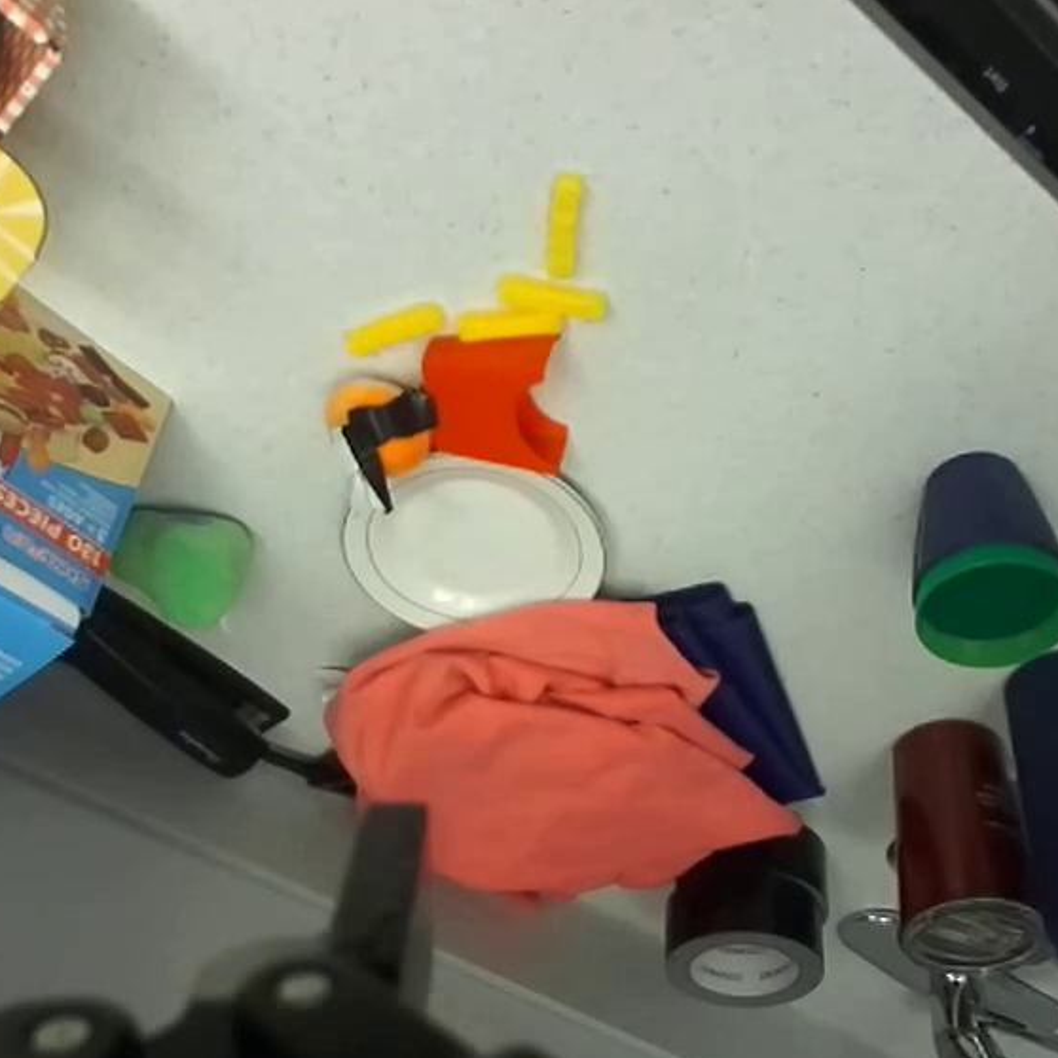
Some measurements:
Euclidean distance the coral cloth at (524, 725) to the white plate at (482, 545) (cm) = 13.0
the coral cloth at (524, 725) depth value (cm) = 87.6
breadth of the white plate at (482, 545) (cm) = 14.9
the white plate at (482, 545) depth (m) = 0.806
